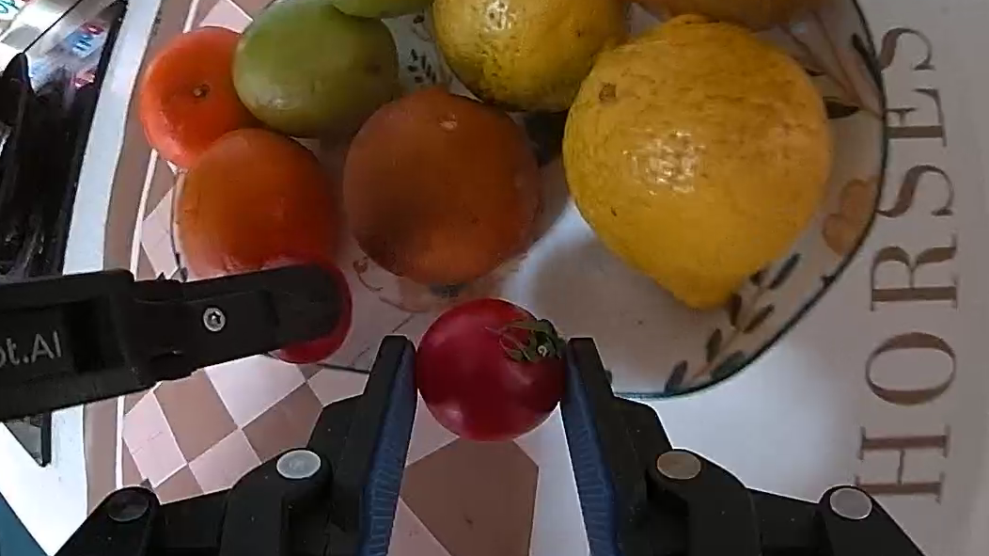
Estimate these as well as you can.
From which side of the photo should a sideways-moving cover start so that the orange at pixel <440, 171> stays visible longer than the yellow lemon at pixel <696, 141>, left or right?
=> right
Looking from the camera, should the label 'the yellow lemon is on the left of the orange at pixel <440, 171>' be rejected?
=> yes
